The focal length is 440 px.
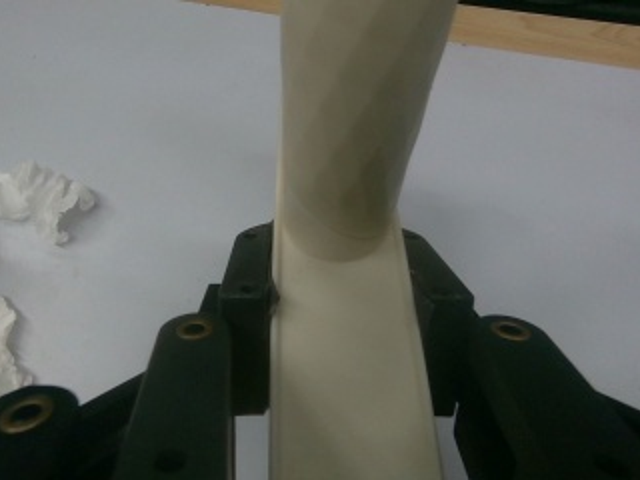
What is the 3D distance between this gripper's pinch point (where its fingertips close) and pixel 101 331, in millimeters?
112

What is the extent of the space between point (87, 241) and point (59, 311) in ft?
0.124

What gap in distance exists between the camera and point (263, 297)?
7.8 centimetres

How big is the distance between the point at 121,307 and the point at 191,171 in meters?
0.084

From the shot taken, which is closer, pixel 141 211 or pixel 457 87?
pixel 141 211

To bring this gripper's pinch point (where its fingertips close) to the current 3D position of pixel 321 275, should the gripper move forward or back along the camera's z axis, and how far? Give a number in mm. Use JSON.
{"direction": "back", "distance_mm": 25}

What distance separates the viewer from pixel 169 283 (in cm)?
18.7

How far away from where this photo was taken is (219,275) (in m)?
0.189

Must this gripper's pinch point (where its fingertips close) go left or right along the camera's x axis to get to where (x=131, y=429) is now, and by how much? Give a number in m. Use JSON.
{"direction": "left", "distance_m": 0.022}

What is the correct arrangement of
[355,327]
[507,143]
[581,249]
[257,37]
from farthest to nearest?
[257,37] → [507,143] → [581,249] → [355,327]

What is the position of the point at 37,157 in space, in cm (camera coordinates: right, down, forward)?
(-16.3, -4.8, 23.6)

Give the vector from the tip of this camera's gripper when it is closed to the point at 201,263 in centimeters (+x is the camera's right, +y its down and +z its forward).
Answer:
(-5.3, 0.4, 8.0)

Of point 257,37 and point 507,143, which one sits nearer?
point 507,143

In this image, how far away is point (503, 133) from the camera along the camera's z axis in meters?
0.246

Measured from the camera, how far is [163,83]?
0.278 meters

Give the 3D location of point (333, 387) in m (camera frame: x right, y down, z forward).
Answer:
(0.002, 0.025, 0.073)

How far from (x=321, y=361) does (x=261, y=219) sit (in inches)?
5.50

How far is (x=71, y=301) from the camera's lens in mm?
180

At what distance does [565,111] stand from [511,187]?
2.91 inches

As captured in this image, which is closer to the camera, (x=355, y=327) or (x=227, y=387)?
(x=227, y=387)

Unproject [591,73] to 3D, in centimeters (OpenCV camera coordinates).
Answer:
(16.5, -10.2, 27.9)

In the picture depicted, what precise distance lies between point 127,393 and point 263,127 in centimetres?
20.3

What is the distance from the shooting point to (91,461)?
0.060 meters

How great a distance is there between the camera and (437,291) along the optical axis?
0.273ft

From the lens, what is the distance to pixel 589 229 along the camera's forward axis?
0.675 feet

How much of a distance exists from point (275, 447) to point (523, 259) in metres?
0.162

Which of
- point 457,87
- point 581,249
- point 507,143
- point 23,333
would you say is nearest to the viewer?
point 23,333
